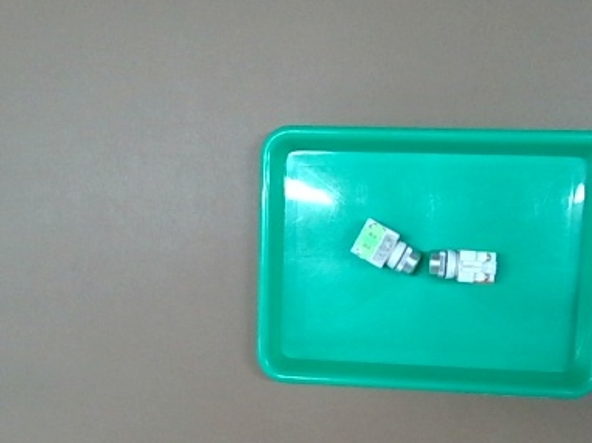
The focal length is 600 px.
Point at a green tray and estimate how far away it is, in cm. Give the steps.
Location: (315, 352)
Opposite edges: (435, 391), (441, 130)
Size in pixels = √((441 − 435)² + (391 − 130)²) = 261 px
True size ≈ 25.3 cm
Distance from the camera = focal length × true size ÷ size in pixels = 600 × 25.3 ÷ 261 = 58.2 cm
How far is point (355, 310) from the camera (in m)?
0.61
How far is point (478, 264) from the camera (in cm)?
56.1
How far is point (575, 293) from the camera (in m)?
0.59
